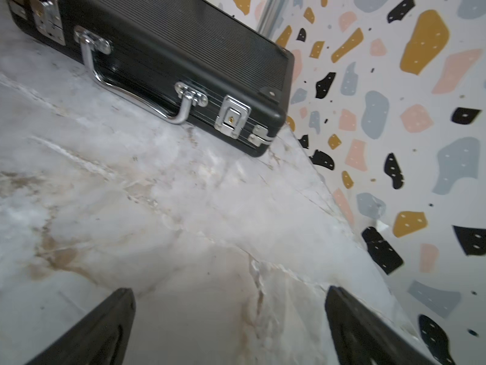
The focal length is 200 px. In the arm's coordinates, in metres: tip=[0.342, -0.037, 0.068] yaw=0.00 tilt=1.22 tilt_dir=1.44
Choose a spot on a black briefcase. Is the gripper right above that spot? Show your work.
Black briefcase: at (169, 53)
Where the gripper would land: (204, 321)
Error right in the picture ≈ -0.070 m
Error up in the picture ≈ 0.183 m
Picture right, in the arm's axes = (cos(yaw), sin(yaw)) = (cos(0.00), sin(0.00)) = (1.000, 0.000)
Picture up, in the arm's axes = (-sin(yaw), cos(yaw)) = (0.000, 1.000)
Move = error right * picture right + error up * picture up = -0.070 * (1.000, 0.000) + 0.183 * (0.000, 1.000) = (-0.070, 0.183) m
Goal = tip + move = (0.342, -0.037) + (-0.070, 0.183) = (0.272, 0.146) m
Distance to move = sqrt((-0.070)^2 + 0.183^2) = 0.196 m
Lined up (within 0.02 m)? 0.196 >= 0.02, so no
